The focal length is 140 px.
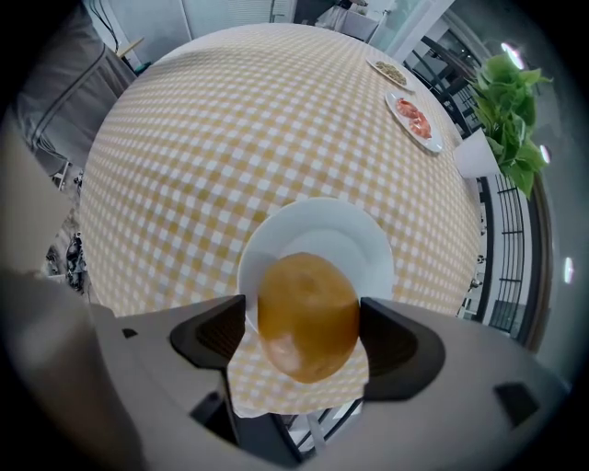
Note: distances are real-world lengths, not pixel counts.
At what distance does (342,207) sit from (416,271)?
0.135 meters

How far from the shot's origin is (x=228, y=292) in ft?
0.379

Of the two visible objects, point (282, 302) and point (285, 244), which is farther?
point (285, 244)

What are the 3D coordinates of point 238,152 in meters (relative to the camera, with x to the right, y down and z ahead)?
(-0.061, -0.082, 0.124)

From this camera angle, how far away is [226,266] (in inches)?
4.57

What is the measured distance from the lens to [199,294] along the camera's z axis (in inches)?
4.37

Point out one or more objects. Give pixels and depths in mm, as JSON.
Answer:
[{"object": "small white plate", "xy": [317, 225], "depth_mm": 128}]

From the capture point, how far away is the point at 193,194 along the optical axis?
11.5 cm

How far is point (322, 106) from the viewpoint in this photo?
14.3 cm

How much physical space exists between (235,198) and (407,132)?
27.6 centimetres

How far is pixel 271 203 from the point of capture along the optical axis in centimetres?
12.5

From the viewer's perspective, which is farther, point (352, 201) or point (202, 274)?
point (352, 201)

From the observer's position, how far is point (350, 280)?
128 millimetres

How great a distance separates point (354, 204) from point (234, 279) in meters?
0.139

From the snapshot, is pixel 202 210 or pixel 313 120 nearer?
pixel 202 210

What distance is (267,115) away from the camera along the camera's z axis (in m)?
0.132

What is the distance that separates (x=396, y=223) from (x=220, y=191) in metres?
0.194

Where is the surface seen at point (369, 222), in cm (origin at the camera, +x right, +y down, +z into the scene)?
(7.2, -1.0, 13.1)
